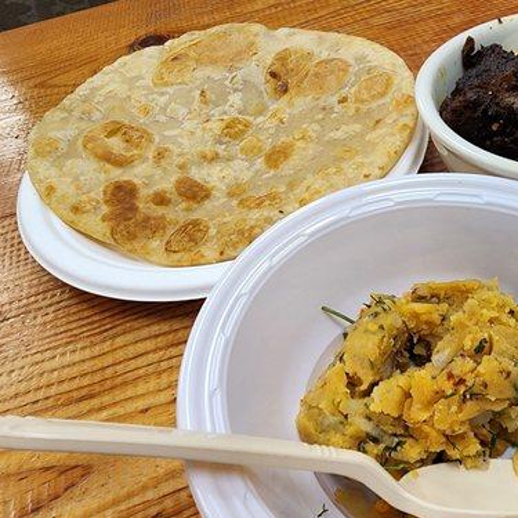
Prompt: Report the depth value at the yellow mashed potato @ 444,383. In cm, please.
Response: 34.7 centimetres

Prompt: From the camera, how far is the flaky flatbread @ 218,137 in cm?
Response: 50.8 centimetres

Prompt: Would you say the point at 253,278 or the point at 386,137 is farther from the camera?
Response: the point at 386,137

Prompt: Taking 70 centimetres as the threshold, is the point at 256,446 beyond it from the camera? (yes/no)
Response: no

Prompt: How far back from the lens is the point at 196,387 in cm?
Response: 34.7 centimetres

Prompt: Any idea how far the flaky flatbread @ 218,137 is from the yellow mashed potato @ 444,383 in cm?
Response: 21.8 centimetres

